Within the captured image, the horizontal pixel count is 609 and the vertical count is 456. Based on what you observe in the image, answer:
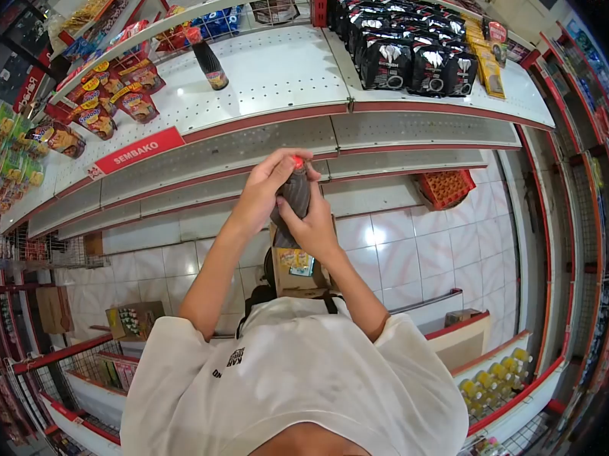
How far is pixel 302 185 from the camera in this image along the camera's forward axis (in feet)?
1.056

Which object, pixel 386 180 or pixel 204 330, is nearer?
pixel 204 330

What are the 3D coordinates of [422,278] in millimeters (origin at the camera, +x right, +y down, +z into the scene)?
(822, 347, 1447)

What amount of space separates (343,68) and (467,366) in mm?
1051

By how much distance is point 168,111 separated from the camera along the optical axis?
0.420 m

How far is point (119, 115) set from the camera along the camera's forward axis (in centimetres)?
41.7

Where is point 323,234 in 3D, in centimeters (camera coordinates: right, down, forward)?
(2.9, 0.9, 35.4)

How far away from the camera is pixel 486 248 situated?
1.469 metres

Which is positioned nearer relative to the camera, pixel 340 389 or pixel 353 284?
pixel 340 389

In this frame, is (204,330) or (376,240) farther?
(376,240)

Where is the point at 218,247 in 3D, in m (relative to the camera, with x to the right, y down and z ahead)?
(-0.122, 0.028, 0.316)

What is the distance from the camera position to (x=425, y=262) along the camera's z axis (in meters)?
1.460

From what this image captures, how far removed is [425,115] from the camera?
66.3cm

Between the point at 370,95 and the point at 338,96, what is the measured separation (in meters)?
0.069

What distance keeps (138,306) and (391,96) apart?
5.504 ft

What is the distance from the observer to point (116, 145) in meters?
0.415

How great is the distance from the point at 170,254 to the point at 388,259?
1486mm

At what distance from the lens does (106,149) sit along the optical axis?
413mm

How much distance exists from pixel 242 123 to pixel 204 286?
317 mm

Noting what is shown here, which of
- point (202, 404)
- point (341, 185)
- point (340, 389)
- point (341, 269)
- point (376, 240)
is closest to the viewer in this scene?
point (202, 404)

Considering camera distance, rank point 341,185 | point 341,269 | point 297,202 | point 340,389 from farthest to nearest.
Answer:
point 341,185
point 341,269
point 297,202
point 340,389

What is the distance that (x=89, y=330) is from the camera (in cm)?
141.2

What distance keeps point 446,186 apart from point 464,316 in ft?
3.063
